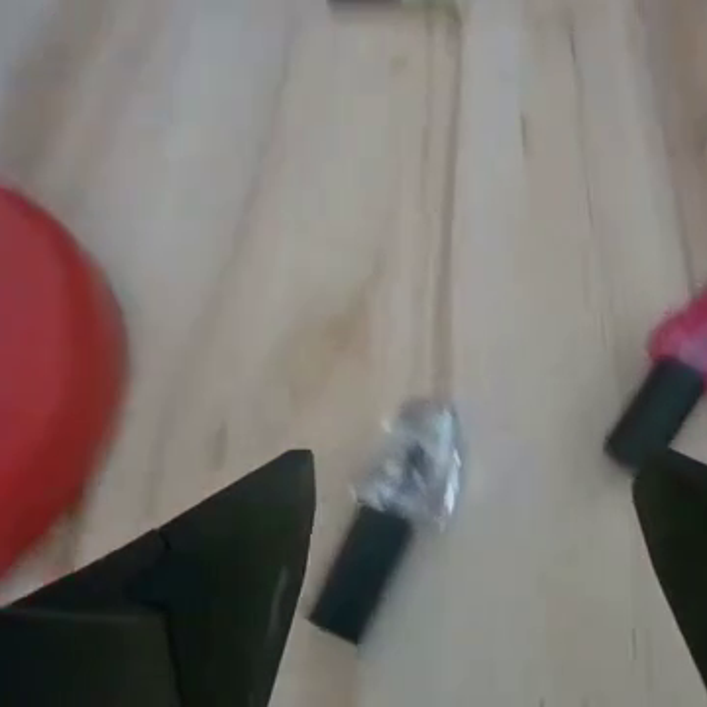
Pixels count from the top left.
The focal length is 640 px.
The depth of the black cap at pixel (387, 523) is 0.161 m.
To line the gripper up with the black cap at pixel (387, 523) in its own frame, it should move 0.020 m to the left and 0.038 m down.
